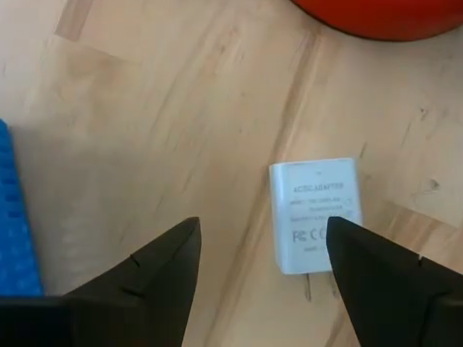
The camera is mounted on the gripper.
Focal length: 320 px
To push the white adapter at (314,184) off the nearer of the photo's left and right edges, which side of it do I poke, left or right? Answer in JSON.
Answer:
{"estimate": "left"}
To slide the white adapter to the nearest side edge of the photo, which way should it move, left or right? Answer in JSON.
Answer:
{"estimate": "right"}
